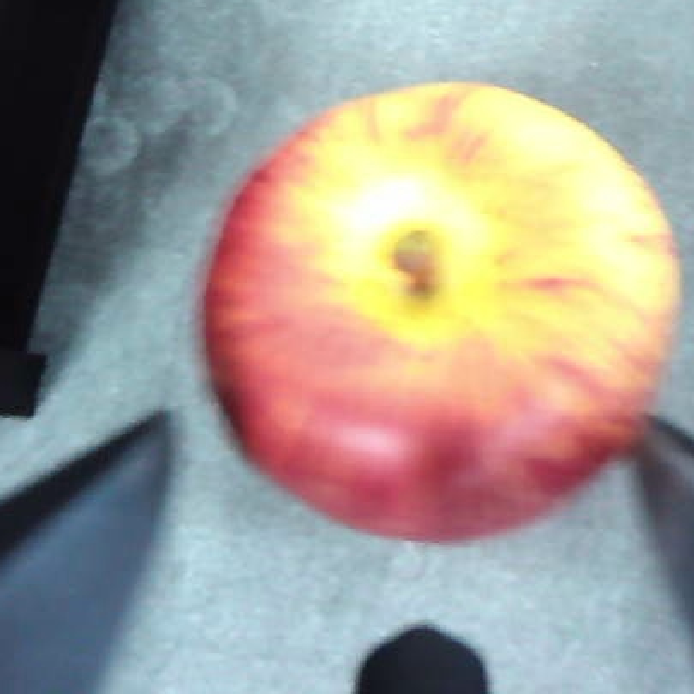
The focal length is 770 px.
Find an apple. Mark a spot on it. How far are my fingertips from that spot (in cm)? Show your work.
Where the fingertips would meet: at (410, 429), depth ≈ 13.4 cm
Apple: at (441, 307), depth ≈ 10.4 cm
Forward = object depth - fingertip depth = 10.4 - 13.4 = -3.0 cm
Right of the fingertips ≈ 0.4 cm
Down from the fingertips ≈ -2.2 cm
Distance = √(forward² + right² + down²) = √((-3.0)² + 0.4² + (-2.2)²) = 3.7 cm
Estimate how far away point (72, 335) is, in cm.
17.2
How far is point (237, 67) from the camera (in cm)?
18.1
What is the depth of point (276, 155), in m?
0.12
